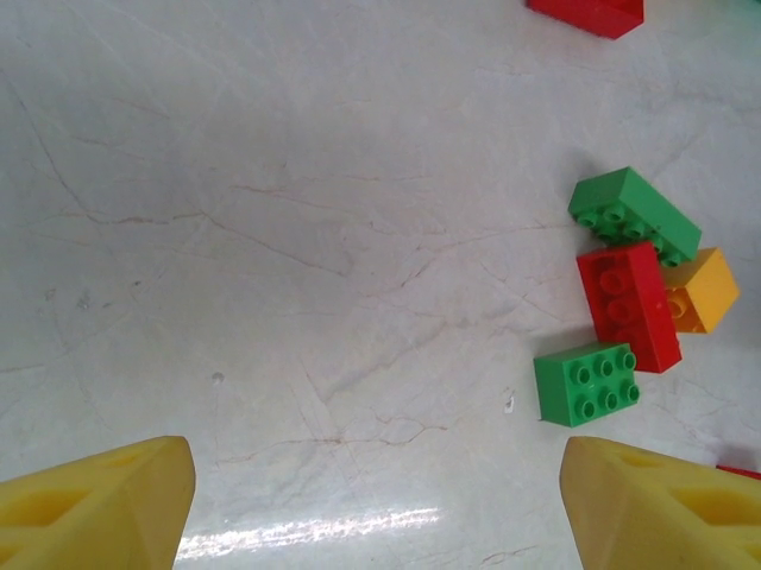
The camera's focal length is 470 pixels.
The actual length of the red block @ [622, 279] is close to 6.4 cm.
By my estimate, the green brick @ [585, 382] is 21.7 cm from the camera.
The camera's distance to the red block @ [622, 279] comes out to 23.2 cm.
